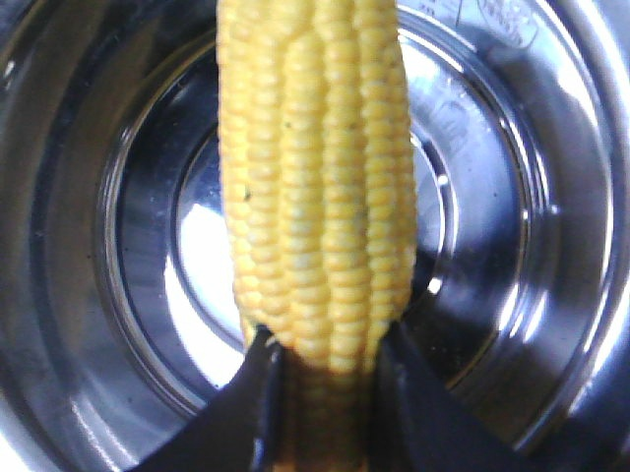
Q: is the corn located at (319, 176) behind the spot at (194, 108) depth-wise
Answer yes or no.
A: No
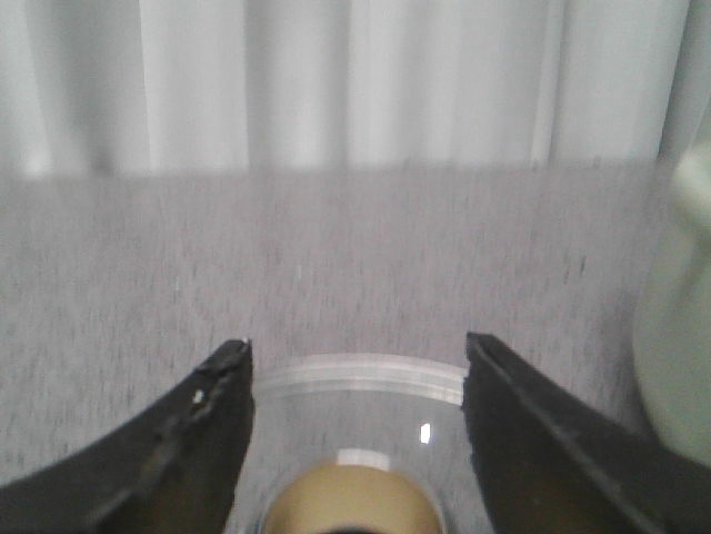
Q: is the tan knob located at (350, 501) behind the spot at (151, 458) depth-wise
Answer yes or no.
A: Yes
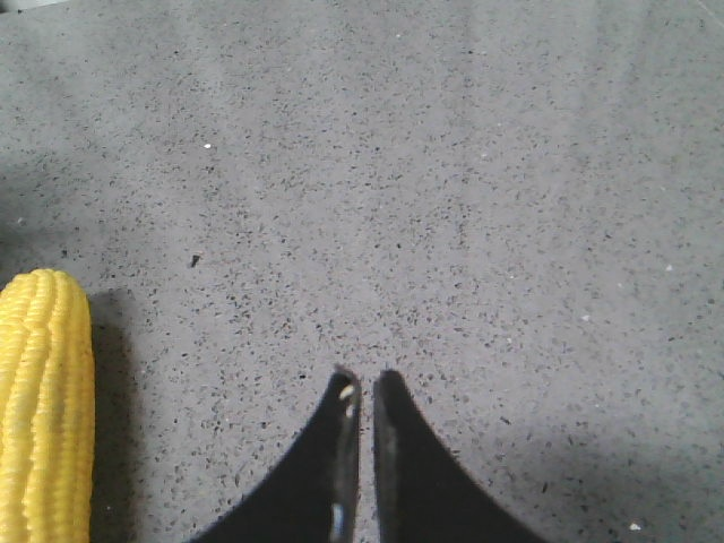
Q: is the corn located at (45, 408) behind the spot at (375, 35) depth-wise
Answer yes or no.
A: No
